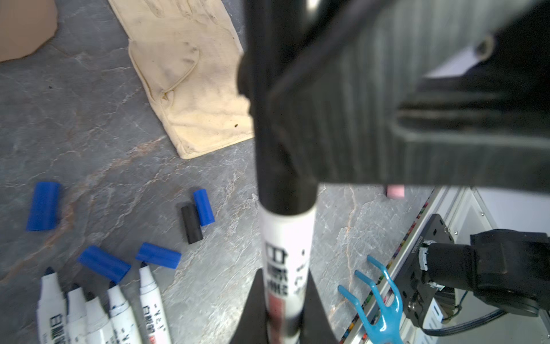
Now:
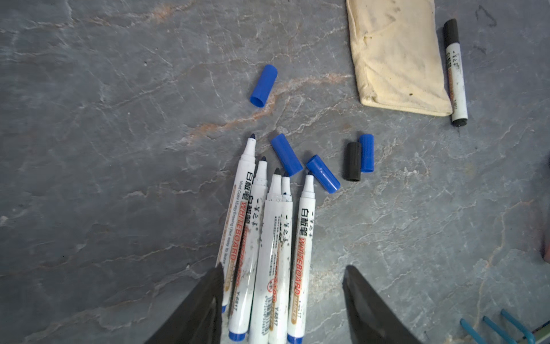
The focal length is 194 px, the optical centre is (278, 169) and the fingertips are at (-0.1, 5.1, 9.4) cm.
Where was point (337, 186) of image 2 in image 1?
[178, 259]
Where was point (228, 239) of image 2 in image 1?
out of view
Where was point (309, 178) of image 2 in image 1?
[142, 271]
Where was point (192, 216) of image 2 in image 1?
out of view
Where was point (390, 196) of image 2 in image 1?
[245, 228]
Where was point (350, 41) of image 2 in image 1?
[150, 103]
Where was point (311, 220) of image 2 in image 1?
[157, 313]
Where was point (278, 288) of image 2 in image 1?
out of view
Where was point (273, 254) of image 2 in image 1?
out of view
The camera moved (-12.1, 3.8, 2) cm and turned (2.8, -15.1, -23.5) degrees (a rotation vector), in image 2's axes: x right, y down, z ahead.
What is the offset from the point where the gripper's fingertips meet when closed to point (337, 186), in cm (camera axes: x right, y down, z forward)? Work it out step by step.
Match in image 1: (178, 259)
Lens distortion: small
With the camera's turn undone = (178, 259) rotated by (-2.8, 15.1, 23.5) degrees = (208, 226)
Parallax in x = 208 − 337 = -129 px
Pixels from centre = 208 − 278 = -70 px
Depth = (focal length × move right − pixels from centre × move ahead) / parallax = (194 × (-12.1) − (-70) × 2) / (-129) = (-2347.4 − (-140)) / (-129) = -2207.4 / (-129) = 17.1 cm
Right of the camera = (x − centre x) × depth / focal length = (337 − 278) × 17.1 / 194 = 5.2 cm
Down from the camera = (y − centre y) × depth / focal length = (186 − 169) × 17.1 / 194 = 1.5 cm
From the fingertips = (right, down, depth) − fingertips = (5.2, 1.5, 17.1) − (-0.1, 5.1, 9.4) = (5.3, -3.6, 7.7) cm
Between the fingers? no
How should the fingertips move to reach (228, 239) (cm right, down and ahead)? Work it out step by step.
Match in image 1: out of view, so can't triangulate
Depth by eye ≈ 14.1 cm
Right of the camera ≈ -3.6 cm
Down from the camera ≈ 4.8 cm
From the fingertips = (right, down, depth) − fingertips = (-3.6, 4.8, 14.1) − (-0.1, 5.1, 9.4) = (-3.5, -0.3, 4.7) cm
Between the fingers? no
